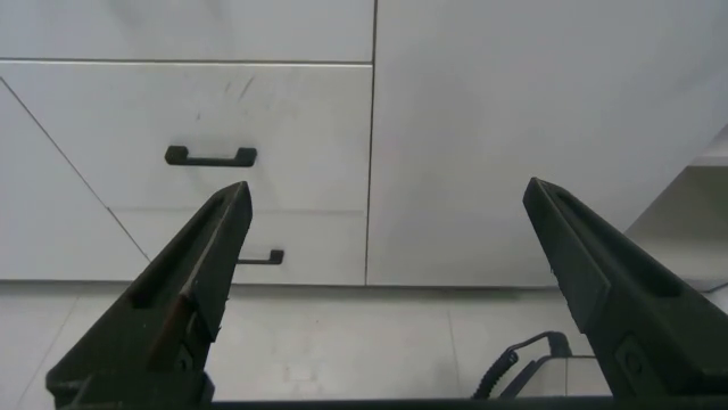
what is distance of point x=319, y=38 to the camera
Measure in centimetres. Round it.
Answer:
33 cm.
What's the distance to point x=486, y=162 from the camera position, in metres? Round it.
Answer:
0.44 m.
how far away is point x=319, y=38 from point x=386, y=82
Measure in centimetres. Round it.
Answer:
8 cm.
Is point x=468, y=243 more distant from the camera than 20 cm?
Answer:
Yes.
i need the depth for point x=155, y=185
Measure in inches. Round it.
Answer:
19 in.
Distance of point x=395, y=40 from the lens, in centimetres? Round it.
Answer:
33 cm.
